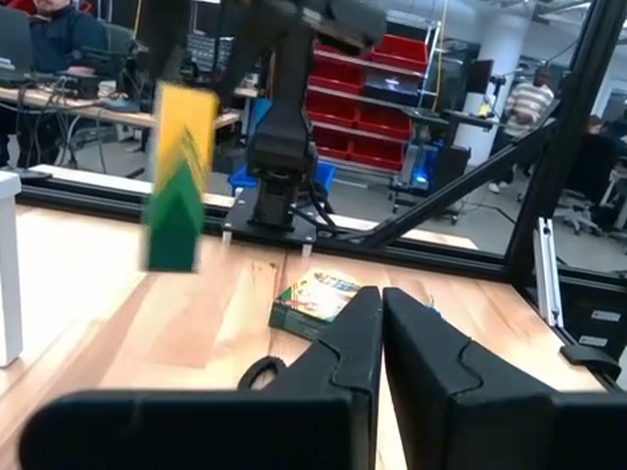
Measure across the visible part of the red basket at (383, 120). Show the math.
True size: about 44.3 cm
Opposite edges: (360, 115), (410, 127)
Apparent size = sqrt((410 - 360)^2 + (127 - 115)^2) = 51 px
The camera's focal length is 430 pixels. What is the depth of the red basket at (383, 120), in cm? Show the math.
Distance = focal length * true size / apparent size = 430 * 44.3 / 51 = 373.5 cm
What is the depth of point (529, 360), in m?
0.443
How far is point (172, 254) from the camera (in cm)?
23.0
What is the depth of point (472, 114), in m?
3.526
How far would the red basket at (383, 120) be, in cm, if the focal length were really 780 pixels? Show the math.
Distance = focal length * true size / apparent size = 780 * 44.3 / 51 = 677.5 cm
